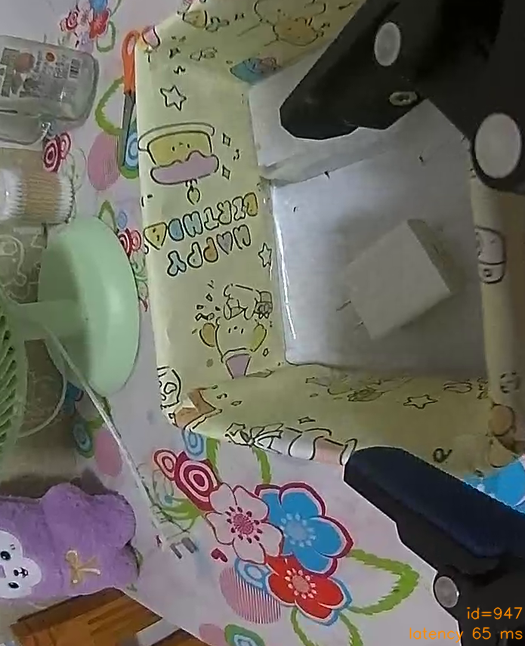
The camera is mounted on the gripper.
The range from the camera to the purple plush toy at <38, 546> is 15 inches.
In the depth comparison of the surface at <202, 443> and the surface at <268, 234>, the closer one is the surface at <268, 234>.
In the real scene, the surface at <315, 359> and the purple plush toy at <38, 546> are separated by 13 inches, point to point.
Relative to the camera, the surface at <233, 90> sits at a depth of 9 inches.
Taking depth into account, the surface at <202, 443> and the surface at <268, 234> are 7 inches apart.
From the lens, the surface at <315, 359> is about 11 inches away.
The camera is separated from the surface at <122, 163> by 15 inches.
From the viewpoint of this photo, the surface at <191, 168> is 9 inches away.
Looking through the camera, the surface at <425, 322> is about 9 inches away.
